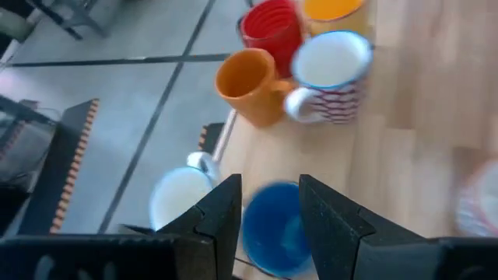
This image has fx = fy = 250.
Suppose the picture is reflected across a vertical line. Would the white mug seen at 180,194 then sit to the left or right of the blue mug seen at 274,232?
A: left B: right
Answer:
B: right
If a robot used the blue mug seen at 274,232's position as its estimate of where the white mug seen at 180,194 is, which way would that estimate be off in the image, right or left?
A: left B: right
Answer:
B: right
